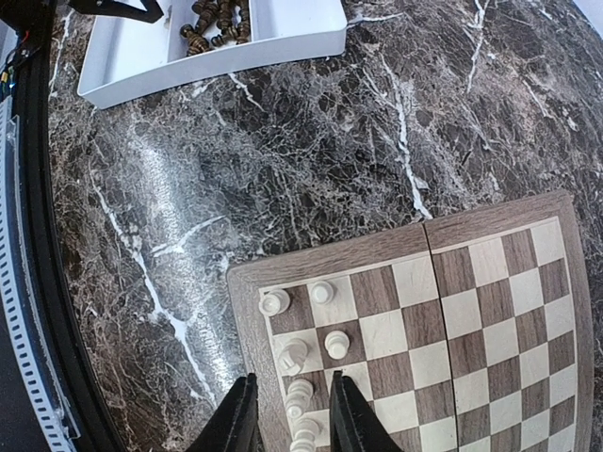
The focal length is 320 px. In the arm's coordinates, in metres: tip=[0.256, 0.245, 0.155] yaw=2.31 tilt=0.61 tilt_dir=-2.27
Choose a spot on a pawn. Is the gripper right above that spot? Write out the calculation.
Pawn: at (300, 391)
Going straight down, the gripper lands at: (309, 330)
Error right in the image ≈ -0.007 m
Error up in the image ≈ -0.043 m
Image right, in the arm's axes = (cos(yaw), sin(yaw)) = (cos(2.31), sin(2.31)) = (-0.674, 0.739)
Image up, in the arm's axes = (-sin(yaw), cos(yaw)) = (-0.739, -0.674)
Move = error right · image right + error up · image up = -0.007 · (-0.674, 0.739) + (-0.043) · (-0.739, -0.674) = (0.036, 0.024) m
Goal = tip + move = (0.256, 0.245) + (0.036, 0.024) = (0.292, 0.269) m
Length of the move = √(0.036² + 0.024²) = 0.043 m
Lined up (within 0.02 m)? 0.043 ≥ 0.02, so no
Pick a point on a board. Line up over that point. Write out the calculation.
Board: at (462, 310)
Going straight down, the gripper lands at: (309, 330)
Error right in the image ≈ 0.108 m
Error up in the image ≈ 0.010 m
Image right, in the arm's axes = (cos(yaw), sin(yaw)) = (cos(2.31), sin(2.31)) = (-0.674, 0.739)
Image up, in the arm's axes = (-sin(yaw), cos(yaw)) = (-0.739, -0.674)
Move = error right · image right + error up · image up = 0.108 · (-0.674, 0.739) + 0.010 · (-0.739, -0.674) = (-0.080, 0.073) m
Goal = tip + move = (0.256, 0.245) + (-0.080, 0.073) = (0.176, 0.318) m
Length of the move = √((-0.080)² + 0.073²) = 0.108 m
Lined up before the move (within 0.02 m)? 0.108 ≥ 0.02, so no
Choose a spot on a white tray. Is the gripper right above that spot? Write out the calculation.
White tray: at (135, 60)
Going straight down, the gripper lands at: (309, 330)
Error right in the image ≈ -0.186 m
Error up in the image ≈ 0.260 m
Image right, in the arm's axes = (cos(yaw), sin(yaw)) = (cos(2.31), sin(2.31)) = (-0.674, 0.739)
Image up, in the arm's axes = (-sin(yaw), cos(yaw)) = (-0.739, -0.674)
Move = error right · image right + error up · image up = -0.186 · (-0.674, 0.739) + 0.260 · (-0.739, -0.674) = (-0.067, -0.313) m
Goal = tip + move = (0.256, 0.245) + (-0.067, -0.313) = (0.189, -0.068) m
Length of the move = √((-0.067)² + (-0.313)²) = 0.320 m
Lined up (within 0.02 m)? 0.320 ≥ 0.02, so no
